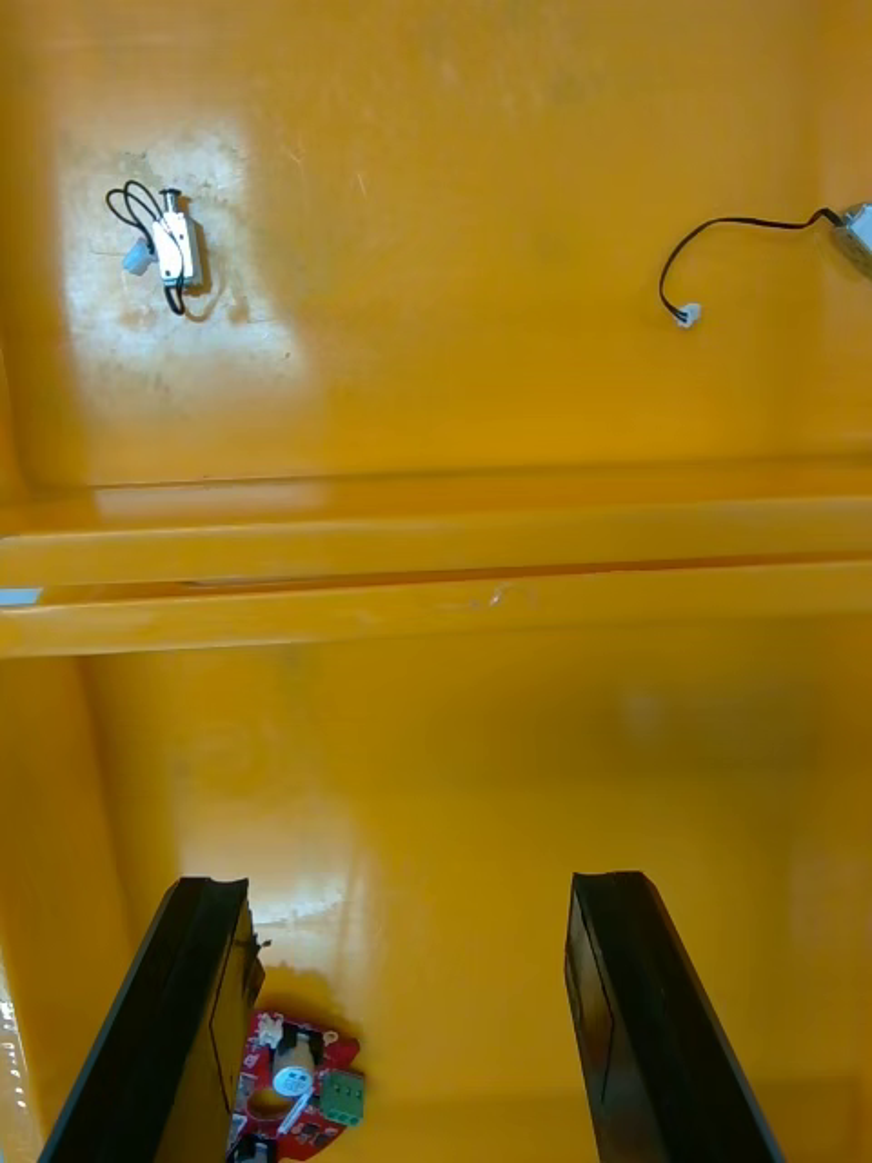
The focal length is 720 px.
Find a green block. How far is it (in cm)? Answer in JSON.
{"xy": [340, 1096], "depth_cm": 28.4}
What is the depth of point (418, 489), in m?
0.227
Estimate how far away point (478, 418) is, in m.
0.241
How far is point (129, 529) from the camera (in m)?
0.185
